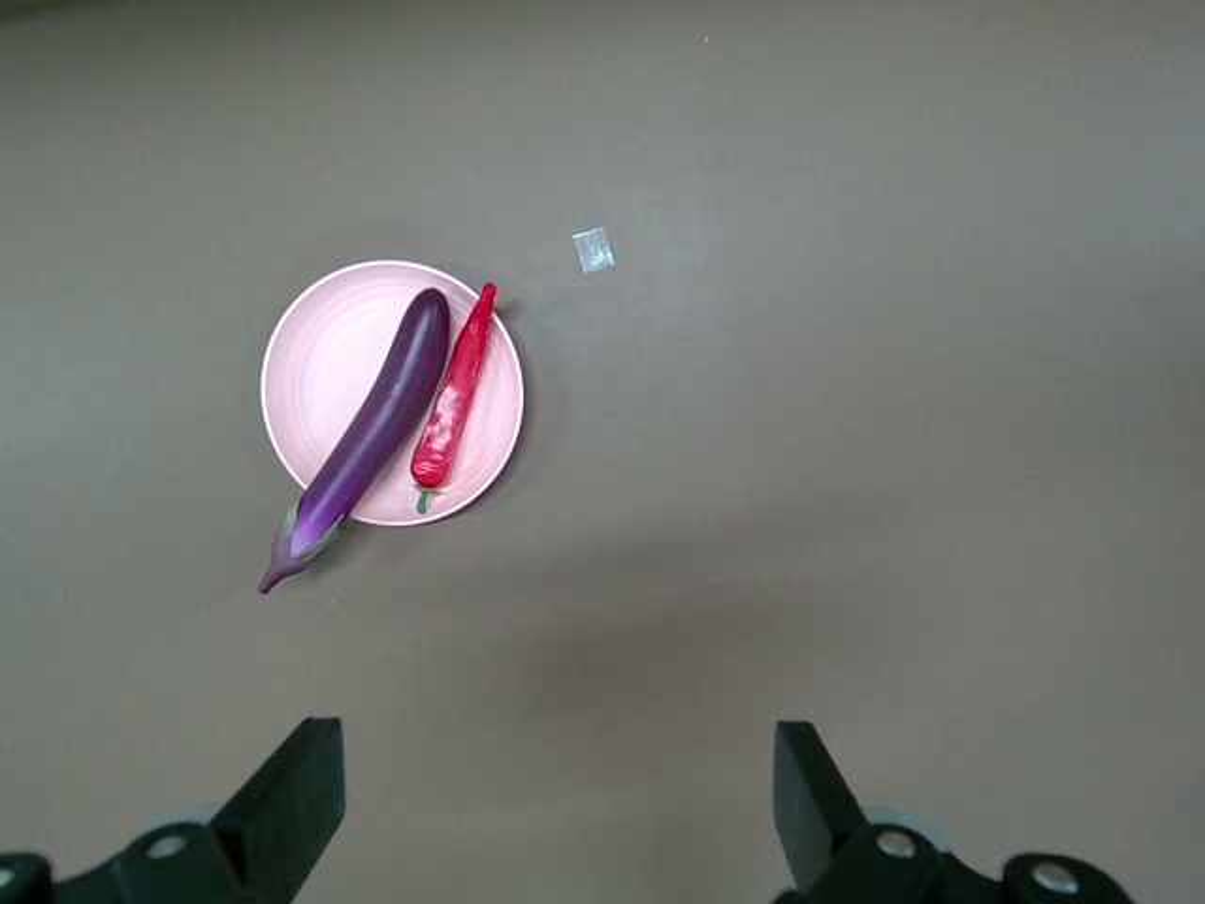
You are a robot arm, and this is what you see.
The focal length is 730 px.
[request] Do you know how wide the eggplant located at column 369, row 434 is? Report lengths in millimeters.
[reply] 37 millimeters
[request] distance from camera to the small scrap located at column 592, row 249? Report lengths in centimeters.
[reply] 55.6 centimeters
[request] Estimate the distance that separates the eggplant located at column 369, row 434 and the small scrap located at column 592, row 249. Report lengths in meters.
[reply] 0.215 meters
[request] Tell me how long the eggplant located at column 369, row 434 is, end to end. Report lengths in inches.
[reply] 8.8 inches
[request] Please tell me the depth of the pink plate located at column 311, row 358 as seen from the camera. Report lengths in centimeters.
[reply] 55.9 centimeters
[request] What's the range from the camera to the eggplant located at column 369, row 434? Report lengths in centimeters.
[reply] 52.6 centimeters
